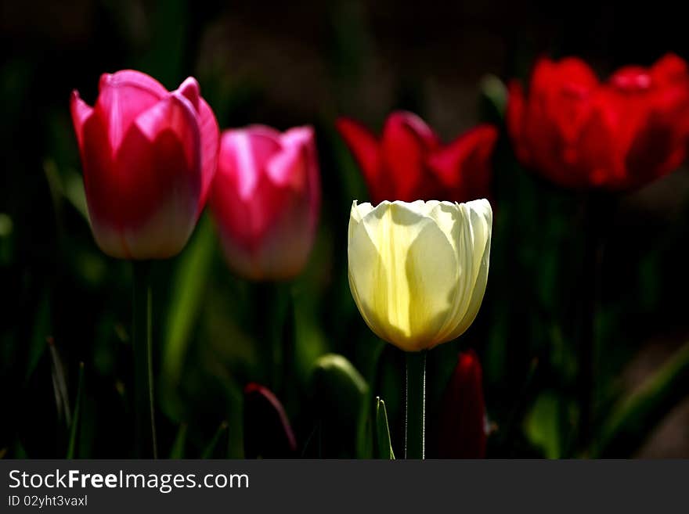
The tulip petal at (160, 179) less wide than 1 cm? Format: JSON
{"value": false}
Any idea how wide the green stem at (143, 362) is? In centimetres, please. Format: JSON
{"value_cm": 0.6}
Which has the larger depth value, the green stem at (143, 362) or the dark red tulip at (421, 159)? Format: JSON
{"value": "dark red tulip"}
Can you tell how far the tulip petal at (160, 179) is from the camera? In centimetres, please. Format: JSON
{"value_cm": 46.2}
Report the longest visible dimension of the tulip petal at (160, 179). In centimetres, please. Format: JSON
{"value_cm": 5.6}
